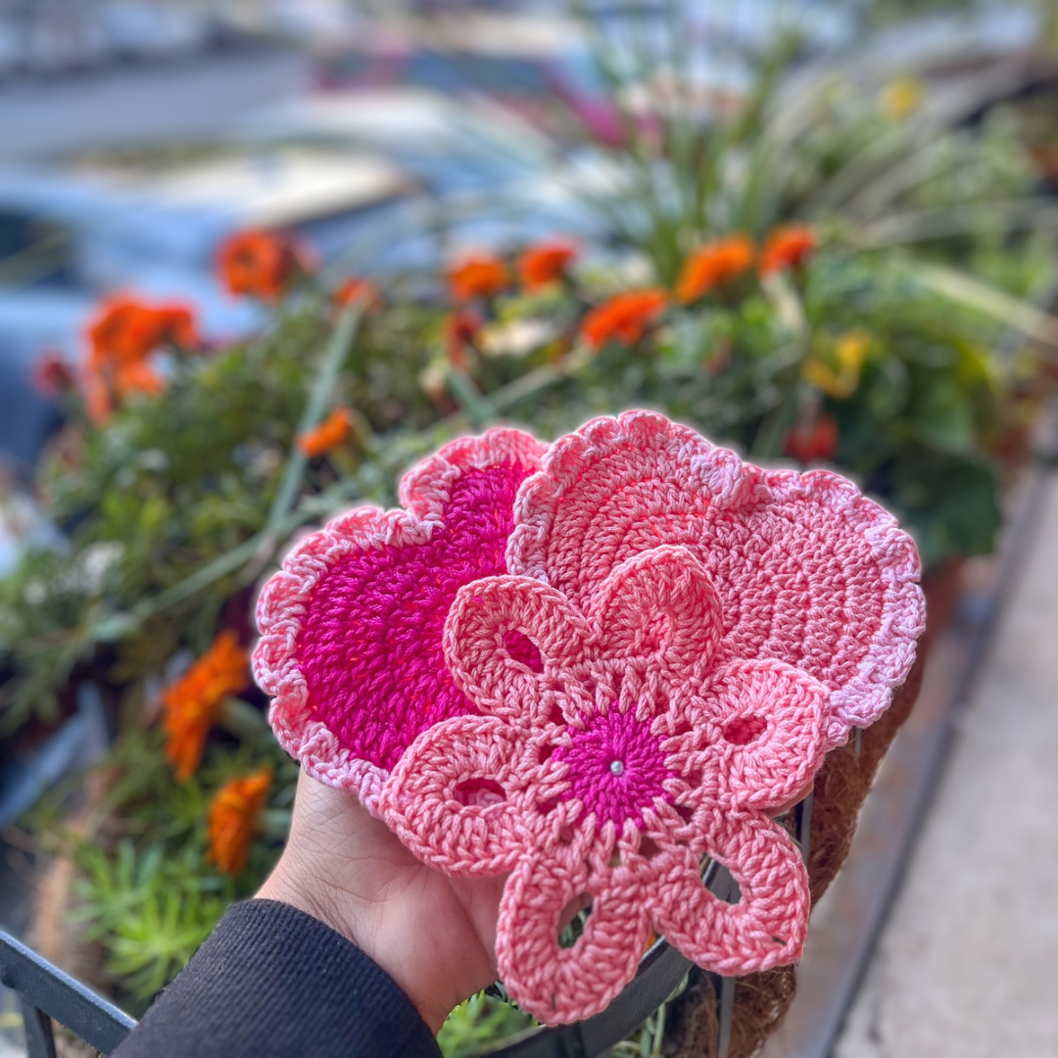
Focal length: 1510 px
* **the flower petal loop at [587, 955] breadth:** 3.7 centimeters
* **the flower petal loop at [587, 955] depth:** 37.8 centimeters
